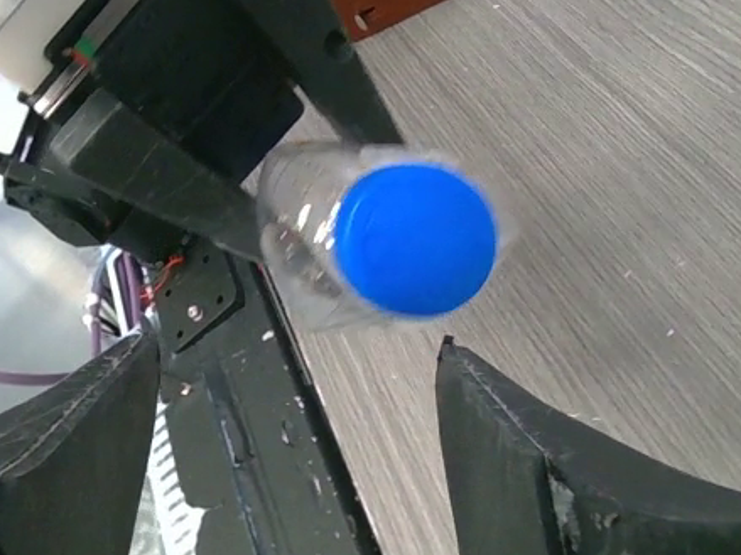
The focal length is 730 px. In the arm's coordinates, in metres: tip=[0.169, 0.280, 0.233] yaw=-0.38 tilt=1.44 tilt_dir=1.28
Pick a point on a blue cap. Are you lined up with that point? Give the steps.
Blue cap: pixel (417, 237)
Spot straight below the gripper: (614, 528)
Gap right in the picture ~ 0.034 m, ignoring height (the point only appears left of the landing spot because of the viewpoint)
Gap up in the picture ~ 0.011 m
Picture right, in the arm's axes = (cos(yaw), sin(yaw)) = (cos(-0.38), sin(-0.38)) = (0.929, -0.371)
Picture up, in the arm's axes = (-sin(yaw), cos(yaw)) = (0.371, 0.929)
Move = gap right * picture right + gap up * picture up = 0.034 * (0.929, -0.371) + 0.011 * (0.371, 0.929) = (0.036, -0.002) m
Target = tip + move = (0.169, 0.280) + (0.036, -0.002) = (0.205, 0.278) m
Length of the move = sqrt(0.036**2 + (-0.002)**2) = 0.036 m
Lined up (within 0.02 m)? 0.036 >= 0.02, so no
